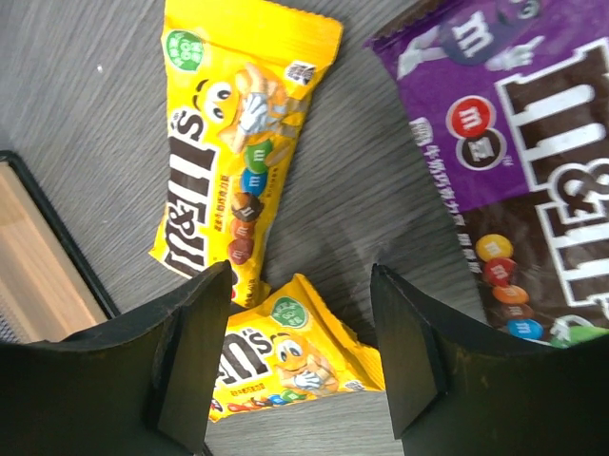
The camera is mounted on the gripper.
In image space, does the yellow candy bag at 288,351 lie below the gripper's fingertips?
Yes.
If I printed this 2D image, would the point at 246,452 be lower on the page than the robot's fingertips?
Yes.
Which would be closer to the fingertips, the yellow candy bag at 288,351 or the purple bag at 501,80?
The yellow candy bag.
